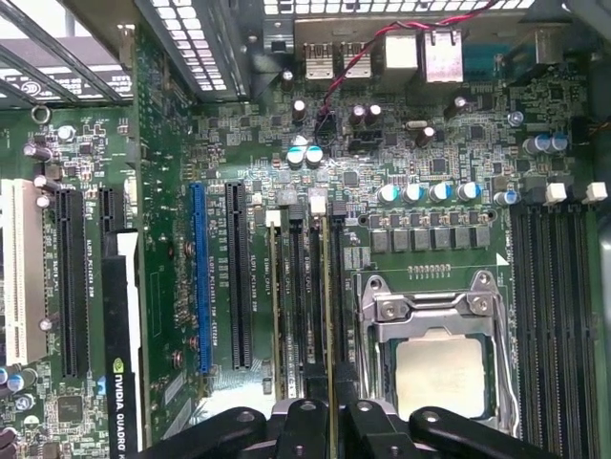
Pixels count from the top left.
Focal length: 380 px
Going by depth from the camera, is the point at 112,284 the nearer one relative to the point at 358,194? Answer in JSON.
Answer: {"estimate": true}
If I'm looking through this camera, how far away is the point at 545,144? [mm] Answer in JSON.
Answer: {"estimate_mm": 187}
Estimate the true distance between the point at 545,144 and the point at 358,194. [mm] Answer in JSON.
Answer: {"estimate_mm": 96}
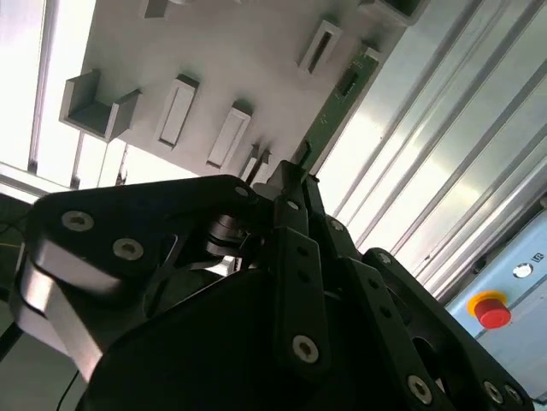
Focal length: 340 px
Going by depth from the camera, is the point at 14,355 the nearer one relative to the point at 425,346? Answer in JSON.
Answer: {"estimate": false}
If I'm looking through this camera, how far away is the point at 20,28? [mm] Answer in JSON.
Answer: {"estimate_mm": 256}
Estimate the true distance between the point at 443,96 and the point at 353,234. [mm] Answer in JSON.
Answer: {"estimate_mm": 149}
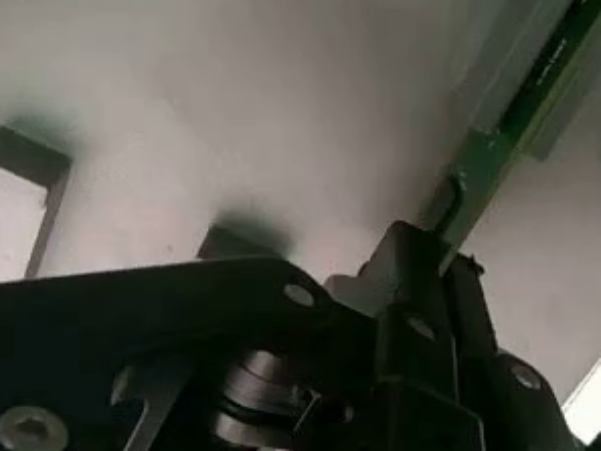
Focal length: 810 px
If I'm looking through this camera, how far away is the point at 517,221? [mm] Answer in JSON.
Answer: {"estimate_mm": 161}
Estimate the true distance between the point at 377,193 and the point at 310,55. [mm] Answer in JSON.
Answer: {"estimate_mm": 30}
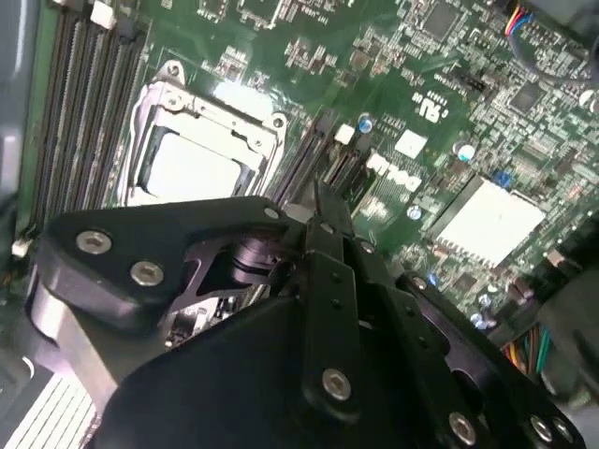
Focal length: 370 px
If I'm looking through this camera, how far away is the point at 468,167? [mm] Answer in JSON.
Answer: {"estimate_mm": 200}
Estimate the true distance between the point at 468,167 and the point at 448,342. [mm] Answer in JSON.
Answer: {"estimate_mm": 123}
